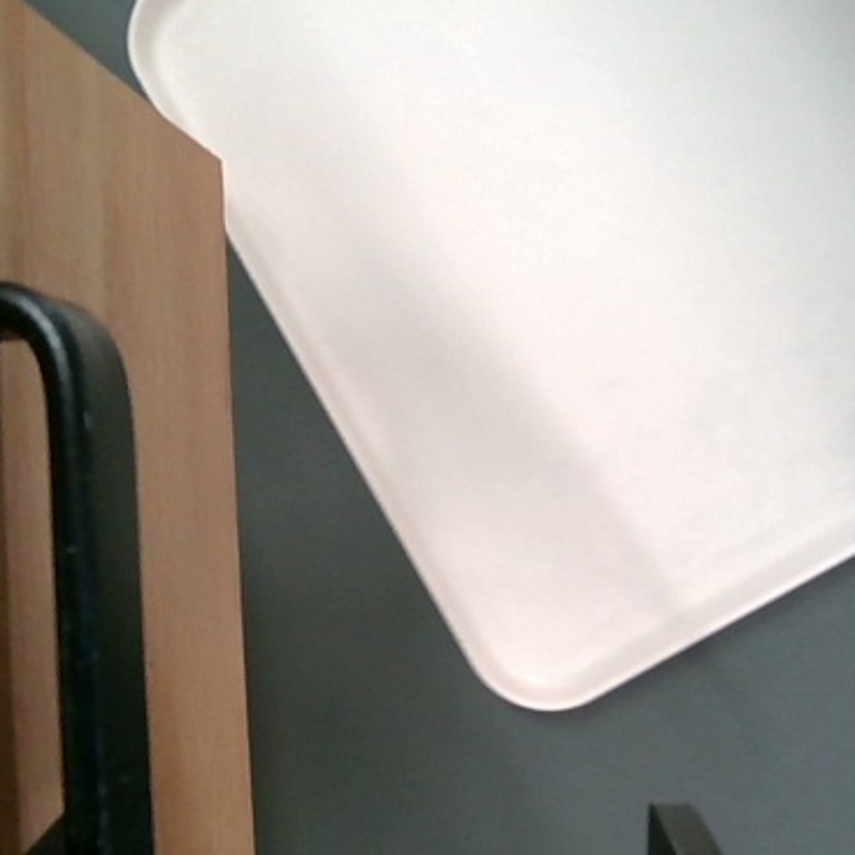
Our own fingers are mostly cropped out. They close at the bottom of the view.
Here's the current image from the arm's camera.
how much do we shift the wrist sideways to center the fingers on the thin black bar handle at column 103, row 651 Close to 3.6 cm to the left.
